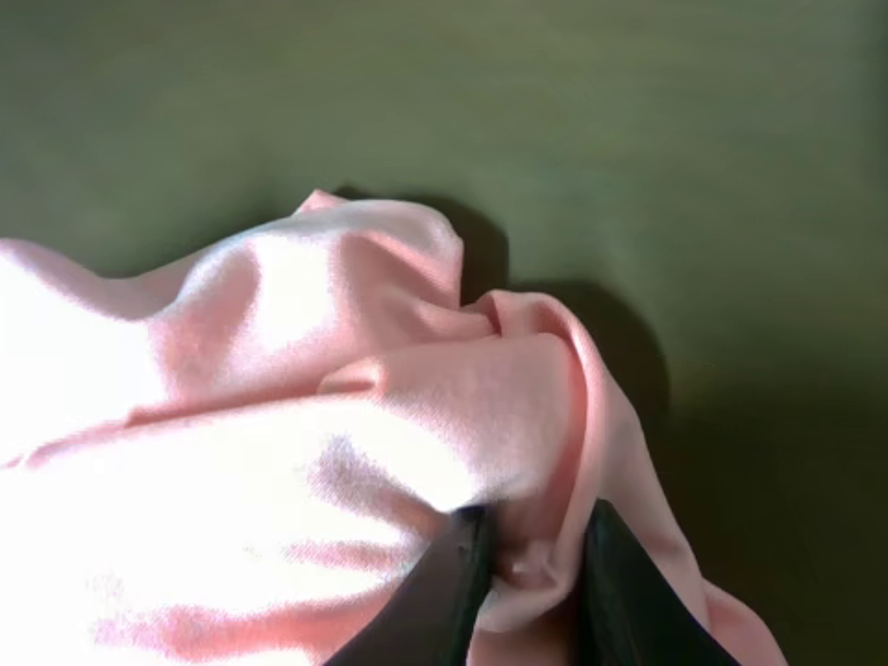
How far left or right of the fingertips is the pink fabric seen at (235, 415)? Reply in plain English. Close to 4.8 centimeters to the left.
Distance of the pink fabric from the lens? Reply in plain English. The camera is 9.7 centimeters from the pink fabric.
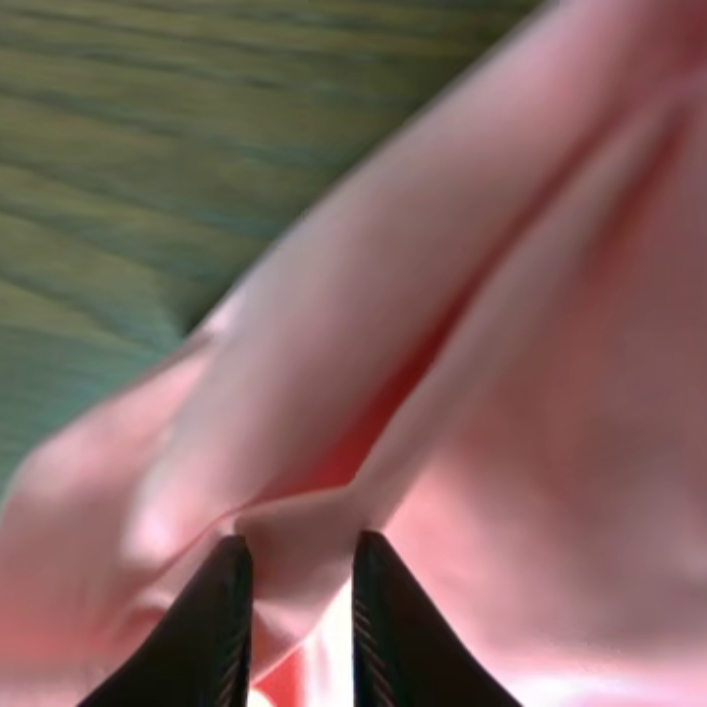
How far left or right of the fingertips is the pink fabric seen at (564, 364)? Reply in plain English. Close to 6.1 centimeters to the right.
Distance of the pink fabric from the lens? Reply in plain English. The camera is 14.9 centimeters from the pink fabric.
